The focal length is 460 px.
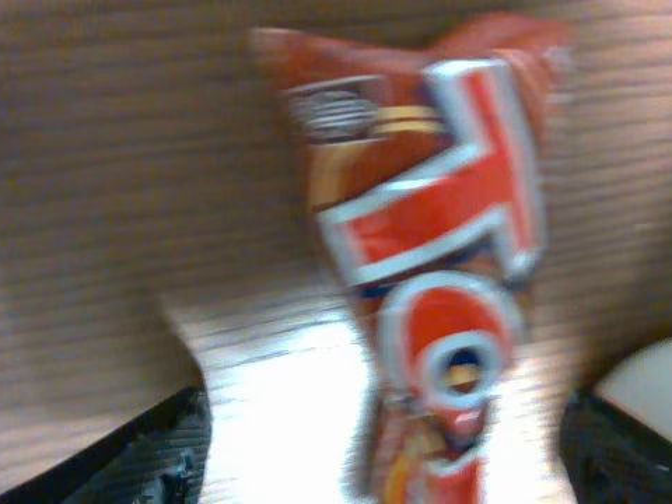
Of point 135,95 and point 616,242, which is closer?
point 135,95

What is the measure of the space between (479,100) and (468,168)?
0.41 inches

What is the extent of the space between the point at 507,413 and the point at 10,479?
10.8 cm

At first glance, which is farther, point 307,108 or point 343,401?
point 343,401

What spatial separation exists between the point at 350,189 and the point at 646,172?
0.222ft

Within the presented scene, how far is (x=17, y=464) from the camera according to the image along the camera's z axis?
96 mm

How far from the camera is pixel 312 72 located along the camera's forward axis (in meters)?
0.069

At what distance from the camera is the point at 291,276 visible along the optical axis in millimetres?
89

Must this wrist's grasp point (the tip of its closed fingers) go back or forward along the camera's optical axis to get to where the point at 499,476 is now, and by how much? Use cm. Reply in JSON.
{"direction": "forward", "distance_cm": 2.2}

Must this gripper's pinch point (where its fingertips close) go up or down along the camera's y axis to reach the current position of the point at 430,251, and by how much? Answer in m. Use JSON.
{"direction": "up", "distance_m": 0.034}

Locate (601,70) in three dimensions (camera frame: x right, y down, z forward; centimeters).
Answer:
(5.1, -3.5, 8.2)

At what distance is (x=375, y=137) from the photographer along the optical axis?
6.9cm

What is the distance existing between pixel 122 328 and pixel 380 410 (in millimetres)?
56

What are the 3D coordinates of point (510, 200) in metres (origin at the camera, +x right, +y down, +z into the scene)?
(0.028, -0.008, 0.072)

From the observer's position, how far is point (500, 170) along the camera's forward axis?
0.230 ft

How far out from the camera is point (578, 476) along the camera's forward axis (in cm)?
8.3

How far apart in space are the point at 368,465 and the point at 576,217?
2.94 inches

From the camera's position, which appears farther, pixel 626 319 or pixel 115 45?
pixel 626 319

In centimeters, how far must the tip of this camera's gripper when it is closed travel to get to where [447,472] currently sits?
1.8

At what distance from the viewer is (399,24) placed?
76 millimetres

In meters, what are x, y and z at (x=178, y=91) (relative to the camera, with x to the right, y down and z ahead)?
(-0.025, -0.026, 0.076)

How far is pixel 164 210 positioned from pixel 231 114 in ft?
0.067

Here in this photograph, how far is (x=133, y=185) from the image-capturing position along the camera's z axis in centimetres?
8.0

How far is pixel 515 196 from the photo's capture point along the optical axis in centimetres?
7.2

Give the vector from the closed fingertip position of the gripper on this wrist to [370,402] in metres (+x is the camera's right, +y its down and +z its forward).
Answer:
(-0.001, 0.000, 0.007)
